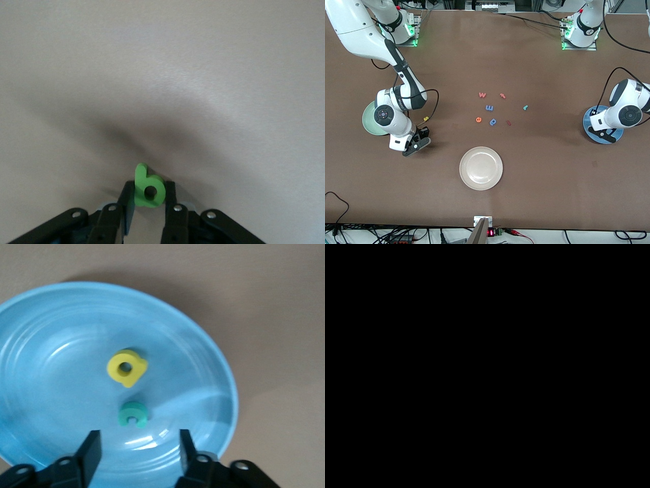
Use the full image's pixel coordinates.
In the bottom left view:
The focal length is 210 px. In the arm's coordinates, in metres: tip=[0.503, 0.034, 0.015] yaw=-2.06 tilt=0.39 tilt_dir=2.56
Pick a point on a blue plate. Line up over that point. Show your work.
Blue plate: at (22, 407)
Going straight down, the gripper lands at: (141, 428)
Gap right in the picture: about -0.097 m
Gap up in the picture: about 0.021 m
Picture right, in the arm's axes = (cos(yaw), sin(yaw)) = (cos(-2.06), sin(-2.06)) = (-0.470, -0.883)
Picture up, in the arm's axes = (-sin(yaw), cos(yaw)) = (0.883, -0.470)
Move = gap right * picture right + gap up * picture up = -0.097 * (-0.470, -0.883) + 0.021 * (0.883, -0.470) = (0.064, 0.076) m
Goal = tip + move = (0.503, 0.034) + (0.064, 0.076) = (0.567, 0.110) m
Distance to move = sqrt(0.064^2 + 0.076^2) = 0.099 m
Lined up to begin with (within 0.02 m)? 0.099 >= 0.02, so no
